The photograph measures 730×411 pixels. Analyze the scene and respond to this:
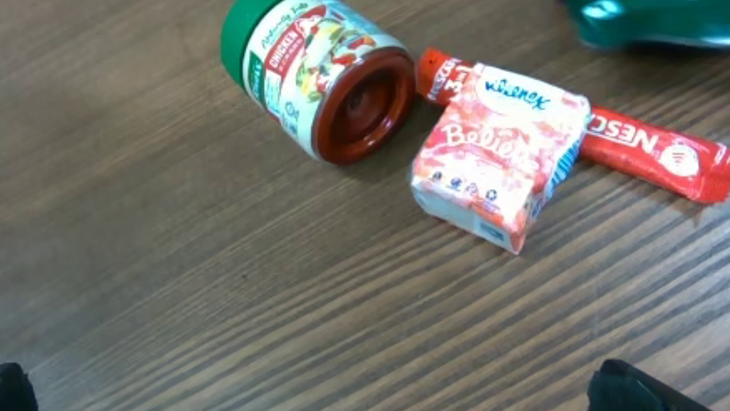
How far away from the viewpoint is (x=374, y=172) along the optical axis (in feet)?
0.889

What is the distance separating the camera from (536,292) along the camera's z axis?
0.230 metres

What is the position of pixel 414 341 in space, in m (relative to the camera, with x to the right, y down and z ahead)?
(0.020, 0.056, 0.225)

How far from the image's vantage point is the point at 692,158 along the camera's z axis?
0.239 meters

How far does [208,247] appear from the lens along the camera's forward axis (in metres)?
0.261

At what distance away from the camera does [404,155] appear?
0.898 ft

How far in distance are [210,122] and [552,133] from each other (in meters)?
0.183

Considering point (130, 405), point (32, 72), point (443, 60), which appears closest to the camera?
point (130, 405)

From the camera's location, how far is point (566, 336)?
219 millimetres

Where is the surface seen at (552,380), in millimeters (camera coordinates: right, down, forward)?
(71, 66, 212)

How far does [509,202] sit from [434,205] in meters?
0.034

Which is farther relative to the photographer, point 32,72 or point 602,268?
point 32,72

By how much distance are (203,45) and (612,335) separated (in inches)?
11.06

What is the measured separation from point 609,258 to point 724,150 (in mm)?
67

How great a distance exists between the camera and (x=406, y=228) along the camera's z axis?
252 millimetres

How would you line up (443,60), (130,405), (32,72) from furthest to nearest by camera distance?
(32,72), (443,60), (130,405)

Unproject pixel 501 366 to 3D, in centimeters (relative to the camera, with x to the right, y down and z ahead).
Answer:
(5.2, 6.3, 21.6)

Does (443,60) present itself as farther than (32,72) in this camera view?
No

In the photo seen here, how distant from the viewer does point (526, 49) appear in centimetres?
30.0

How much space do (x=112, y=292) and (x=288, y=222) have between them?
0.306ft

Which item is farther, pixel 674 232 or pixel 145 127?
pixel 145 127

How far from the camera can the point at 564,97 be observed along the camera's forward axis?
238mm

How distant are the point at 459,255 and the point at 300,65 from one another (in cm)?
10.8
